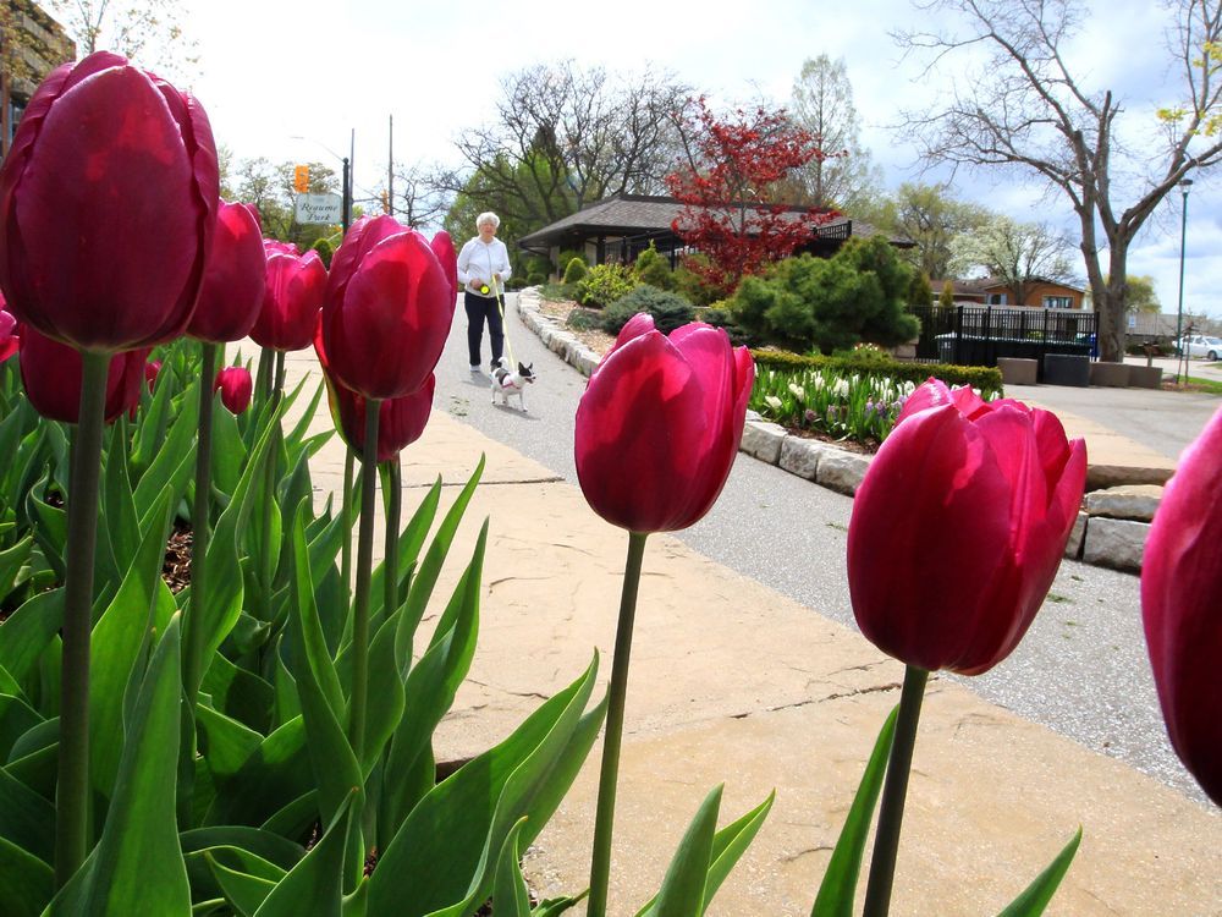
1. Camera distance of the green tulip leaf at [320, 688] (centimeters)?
roughly 56.9 centimeters
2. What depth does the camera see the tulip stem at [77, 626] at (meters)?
roughly 0.474 meters
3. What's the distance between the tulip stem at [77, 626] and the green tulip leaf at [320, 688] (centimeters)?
roughly 11.8 centimeters
